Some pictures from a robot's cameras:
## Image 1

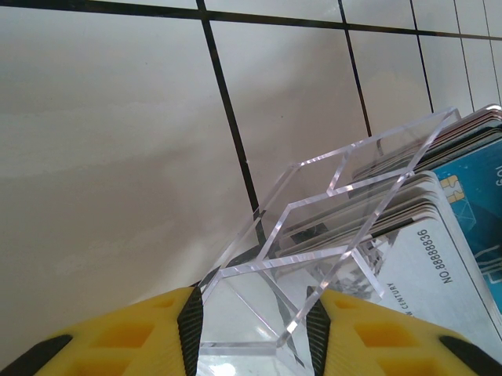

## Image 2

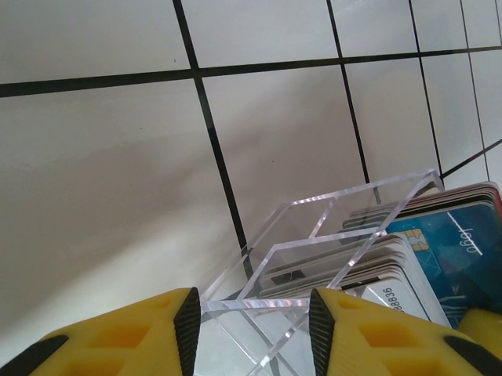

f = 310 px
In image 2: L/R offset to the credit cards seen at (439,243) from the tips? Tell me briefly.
6.8 cm to the right, roughly.
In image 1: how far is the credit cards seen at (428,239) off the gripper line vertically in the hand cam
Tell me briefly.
1.8 cm up in the wrist view.
